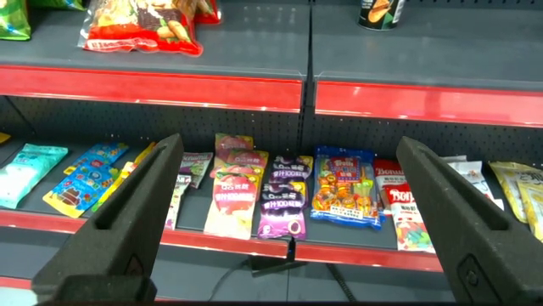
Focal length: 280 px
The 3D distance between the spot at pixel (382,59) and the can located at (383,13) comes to 114 mm.
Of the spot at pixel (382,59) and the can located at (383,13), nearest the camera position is the spot at pixel (382,59).
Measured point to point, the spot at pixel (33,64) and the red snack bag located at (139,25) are 158 mm apart.
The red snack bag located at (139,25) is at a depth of 394 mm.
